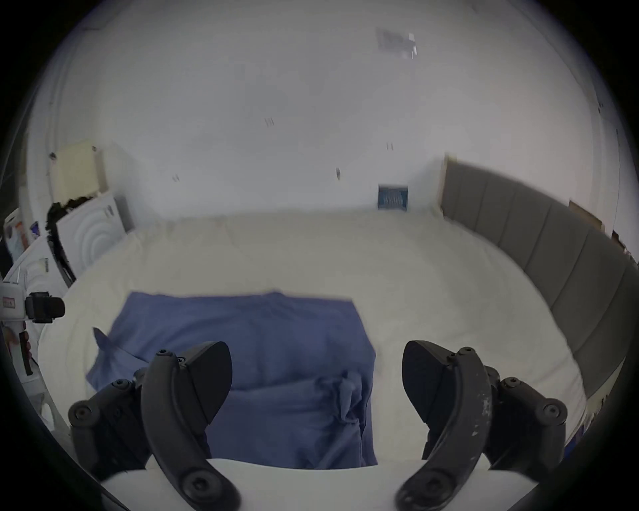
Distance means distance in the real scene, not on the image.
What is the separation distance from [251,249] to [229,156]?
61.7 centimetres

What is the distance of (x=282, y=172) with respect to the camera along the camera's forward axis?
0.91m

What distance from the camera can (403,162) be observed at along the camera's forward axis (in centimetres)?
87.8

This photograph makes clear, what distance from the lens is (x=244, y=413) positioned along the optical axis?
8.08 inches

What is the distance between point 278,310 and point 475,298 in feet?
1.55

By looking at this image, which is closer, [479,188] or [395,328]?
[395,328]

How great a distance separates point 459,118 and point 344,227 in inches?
38.64

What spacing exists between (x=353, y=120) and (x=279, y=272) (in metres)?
0.82

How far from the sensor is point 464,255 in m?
0.51

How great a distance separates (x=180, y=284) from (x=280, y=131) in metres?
0.81

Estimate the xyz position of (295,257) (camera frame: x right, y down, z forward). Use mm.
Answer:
(-72, 4, 557)

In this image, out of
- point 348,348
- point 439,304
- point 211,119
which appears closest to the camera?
point 348,348

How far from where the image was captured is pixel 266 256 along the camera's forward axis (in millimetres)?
562

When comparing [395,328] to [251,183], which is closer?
[395,328]

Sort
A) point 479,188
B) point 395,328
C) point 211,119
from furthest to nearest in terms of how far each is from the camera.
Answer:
point 211,119 → point 479,188 → point 395,328

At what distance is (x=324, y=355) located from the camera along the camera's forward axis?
11.65 inches

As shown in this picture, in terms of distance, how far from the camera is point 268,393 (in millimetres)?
235

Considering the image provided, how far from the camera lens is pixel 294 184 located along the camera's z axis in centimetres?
94.7

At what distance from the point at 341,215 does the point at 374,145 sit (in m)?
0.42

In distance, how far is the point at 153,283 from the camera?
43.8cm

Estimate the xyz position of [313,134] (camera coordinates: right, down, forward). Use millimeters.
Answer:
(-30, -599, 813)

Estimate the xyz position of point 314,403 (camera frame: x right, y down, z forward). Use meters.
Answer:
(-0.008, 0.219, 0.226)

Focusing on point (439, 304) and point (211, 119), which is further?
point (211, 119)
